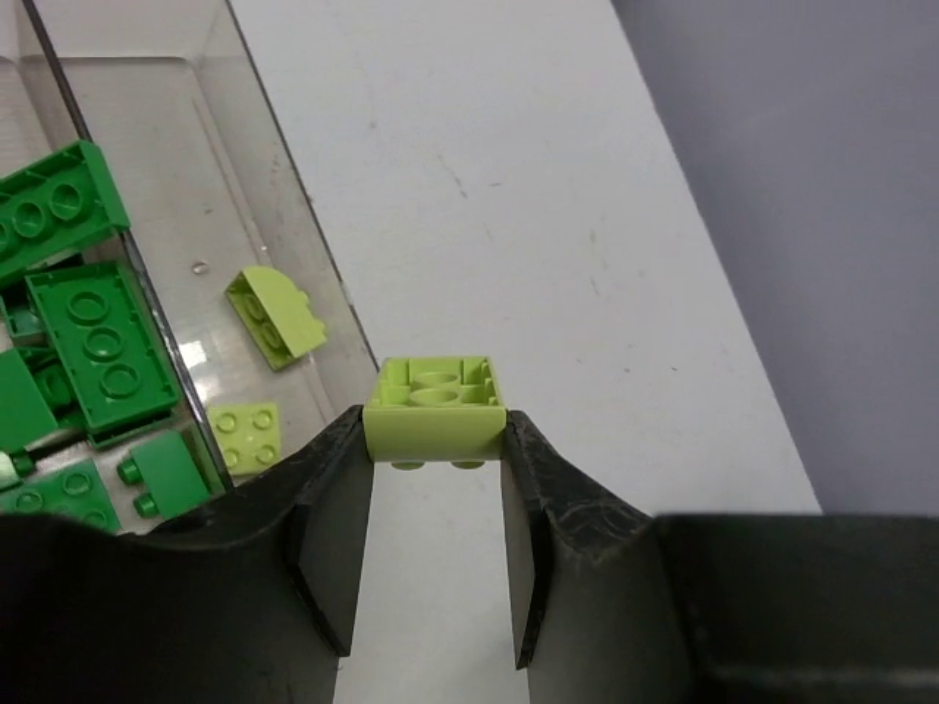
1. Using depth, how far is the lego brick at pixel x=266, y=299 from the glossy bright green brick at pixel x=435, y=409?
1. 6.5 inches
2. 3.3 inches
1
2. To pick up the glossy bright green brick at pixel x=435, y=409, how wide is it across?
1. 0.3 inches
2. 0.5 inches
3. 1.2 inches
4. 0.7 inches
3
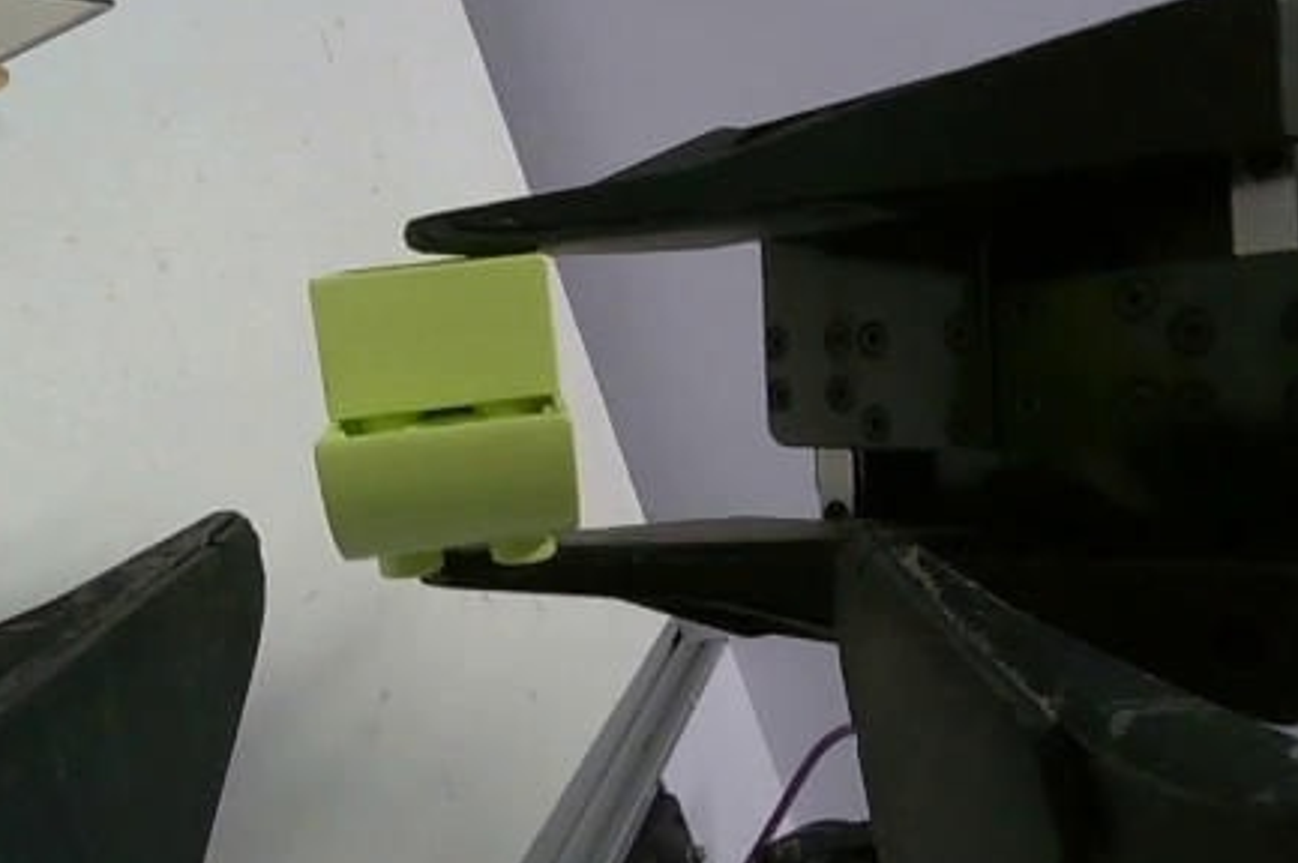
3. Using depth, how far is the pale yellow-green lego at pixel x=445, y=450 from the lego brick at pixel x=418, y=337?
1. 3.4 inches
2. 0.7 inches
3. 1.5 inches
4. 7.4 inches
2
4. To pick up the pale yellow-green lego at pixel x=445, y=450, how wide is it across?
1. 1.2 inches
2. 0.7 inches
1
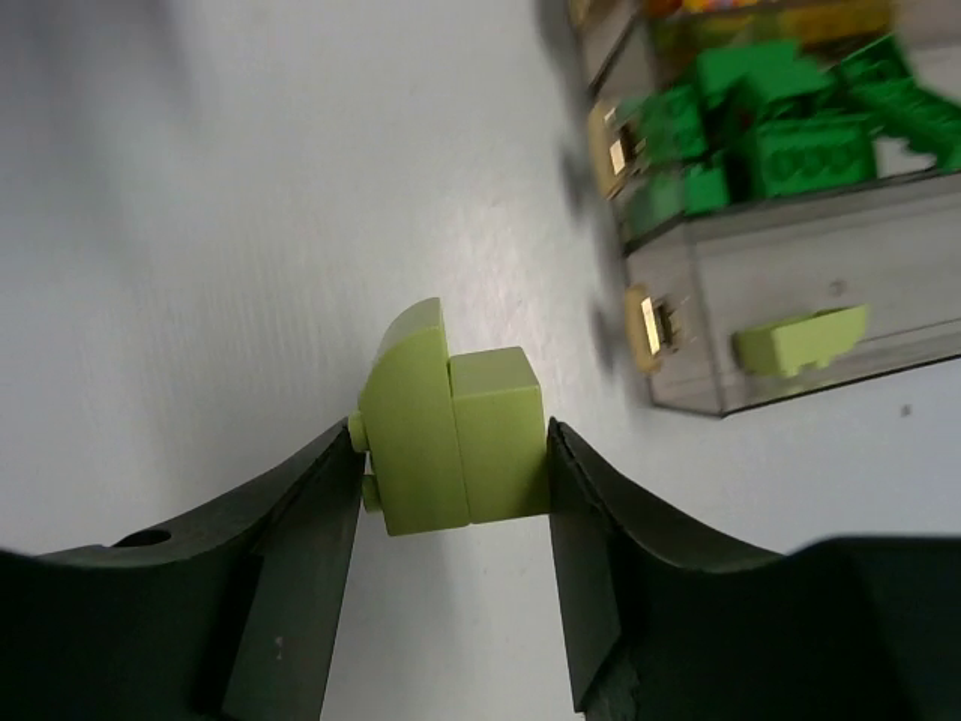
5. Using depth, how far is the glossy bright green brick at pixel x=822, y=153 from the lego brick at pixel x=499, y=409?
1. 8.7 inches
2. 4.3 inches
1
